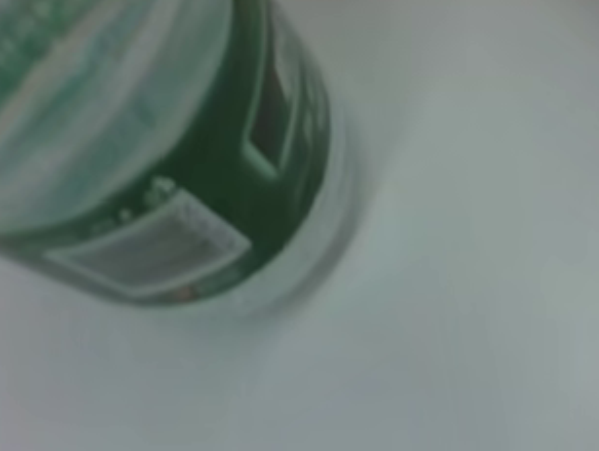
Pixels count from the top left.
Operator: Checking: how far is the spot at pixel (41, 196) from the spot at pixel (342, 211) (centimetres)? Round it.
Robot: 8 cm
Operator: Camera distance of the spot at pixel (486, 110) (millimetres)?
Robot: 222 mm
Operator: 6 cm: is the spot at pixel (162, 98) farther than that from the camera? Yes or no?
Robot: Yes
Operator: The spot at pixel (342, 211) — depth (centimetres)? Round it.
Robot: 21 cm
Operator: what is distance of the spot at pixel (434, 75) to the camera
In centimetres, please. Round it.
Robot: 23 cm
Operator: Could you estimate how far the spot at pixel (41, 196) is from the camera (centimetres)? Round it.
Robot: 14 cm
